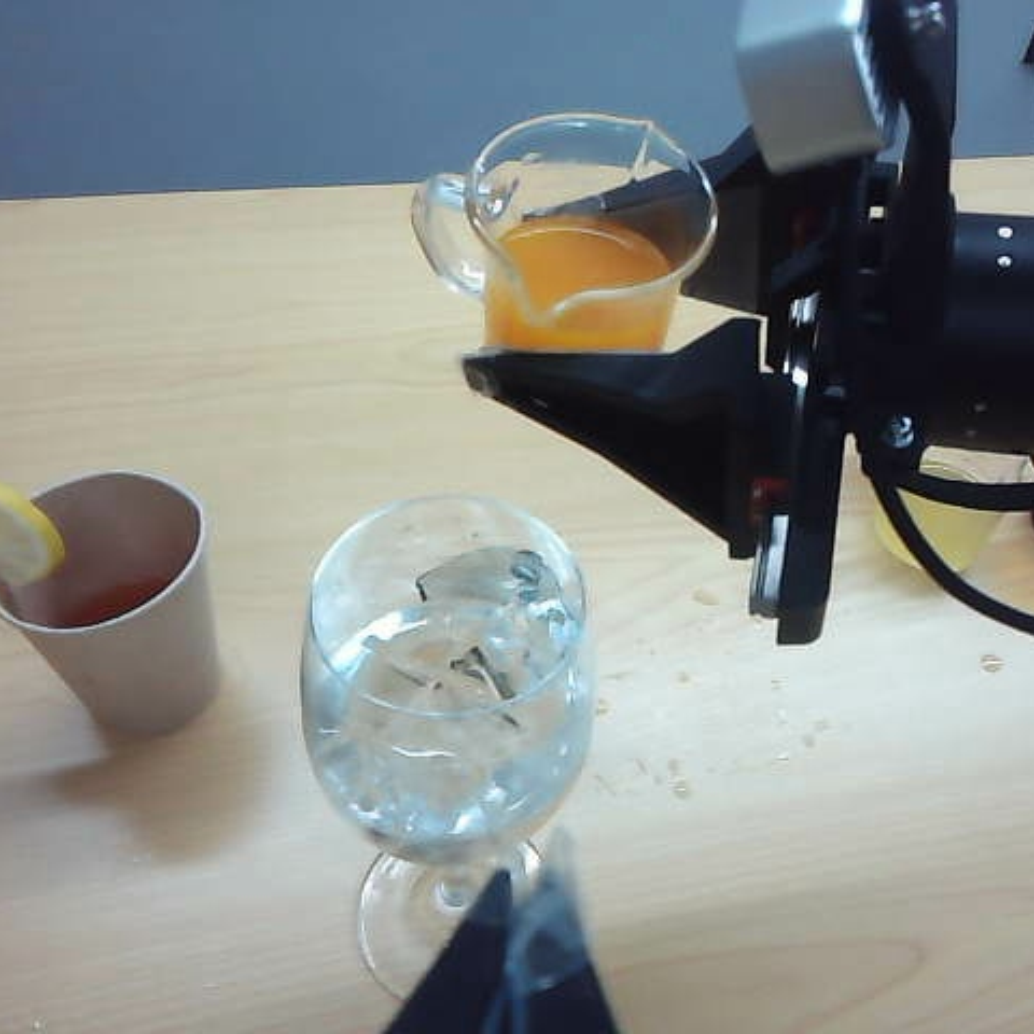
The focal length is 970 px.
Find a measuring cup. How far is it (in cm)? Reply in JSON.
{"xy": [578, 225], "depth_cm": 24.8}
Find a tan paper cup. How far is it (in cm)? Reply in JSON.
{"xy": [113, 623], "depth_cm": 33.7}
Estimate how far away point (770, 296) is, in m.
0.247
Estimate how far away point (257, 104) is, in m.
1.641
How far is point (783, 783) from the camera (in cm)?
42.9
